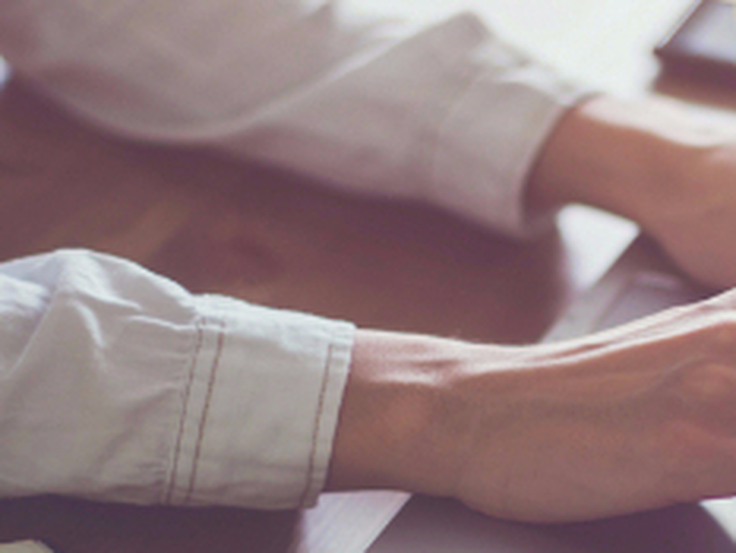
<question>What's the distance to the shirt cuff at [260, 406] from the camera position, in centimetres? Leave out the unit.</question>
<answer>86.3</answer>
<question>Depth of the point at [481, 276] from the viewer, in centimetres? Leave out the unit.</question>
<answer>105.1</answer>
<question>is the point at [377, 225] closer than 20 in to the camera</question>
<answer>no</answer>
